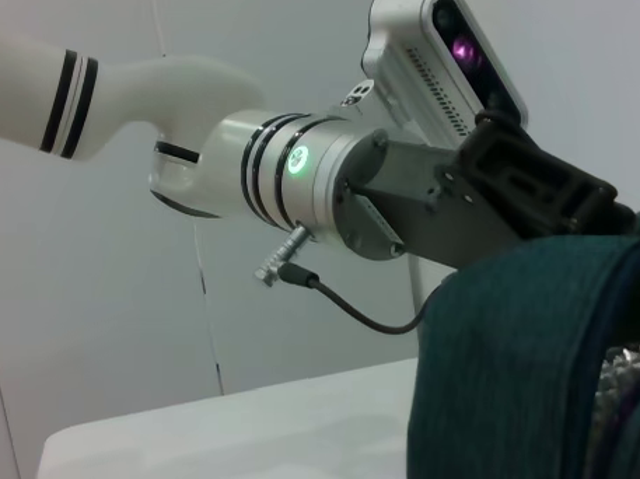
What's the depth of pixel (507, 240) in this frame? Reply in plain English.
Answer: 34.0 cm.
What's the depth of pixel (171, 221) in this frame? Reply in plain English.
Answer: 145.3 cm.
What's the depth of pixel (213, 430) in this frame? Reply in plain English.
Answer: 70.9 cm.
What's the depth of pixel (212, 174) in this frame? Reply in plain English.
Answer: 47.3 cm.
